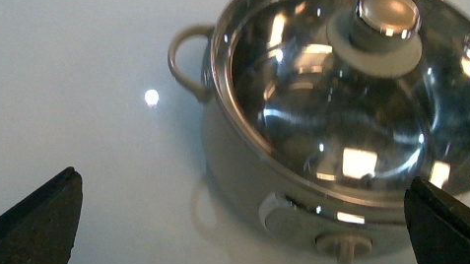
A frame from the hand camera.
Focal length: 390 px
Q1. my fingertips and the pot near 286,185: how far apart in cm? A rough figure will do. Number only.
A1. 16

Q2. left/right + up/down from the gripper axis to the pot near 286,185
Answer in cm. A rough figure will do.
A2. 4 to the right, then 10 down

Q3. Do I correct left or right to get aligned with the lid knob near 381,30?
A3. right

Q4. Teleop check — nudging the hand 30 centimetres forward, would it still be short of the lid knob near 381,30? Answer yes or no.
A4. no

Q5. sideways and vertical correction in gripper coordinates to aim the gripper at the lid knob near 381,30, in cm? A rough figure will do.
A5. 11 to the right, then 2 down

